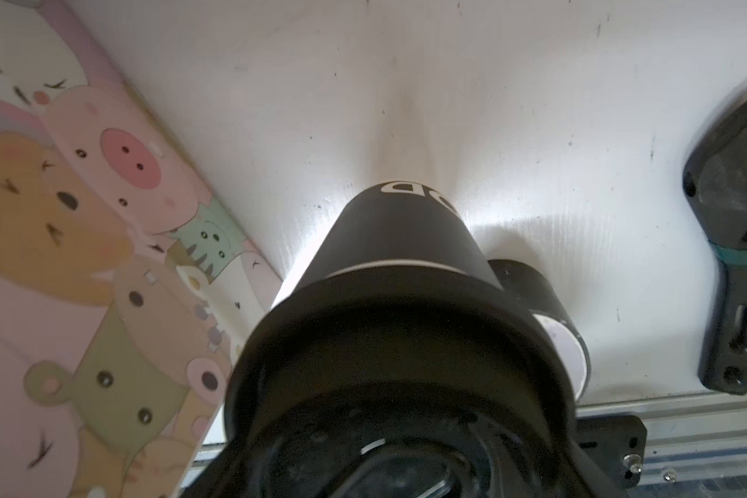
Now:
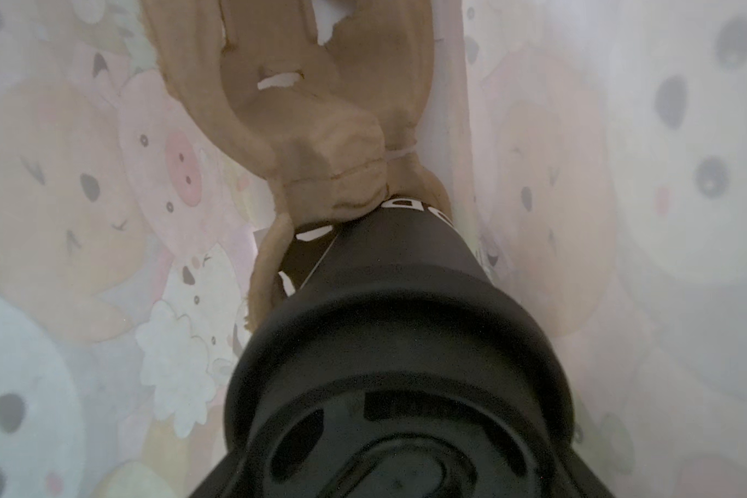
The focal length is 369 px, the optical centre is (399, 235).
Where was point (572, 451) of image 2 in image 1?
on the gripper
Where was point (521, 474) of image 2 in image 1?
on the gripper
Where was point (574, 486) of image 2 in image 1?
on the gripper
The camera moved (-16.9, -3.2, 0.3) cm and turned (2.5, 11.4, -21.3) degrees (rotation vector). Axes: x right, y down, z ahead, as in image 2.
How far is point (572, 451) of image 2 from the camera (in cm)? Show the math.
Same point in image 1: it moves with the camera, so can't triangulate
Estimated depth ≈ 8.4 cm
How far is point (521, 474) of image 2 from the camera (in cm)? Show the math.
Same point in image 1: it moves with the camera, so can't triangulate
Estimated depth ≈ 7.3 cm
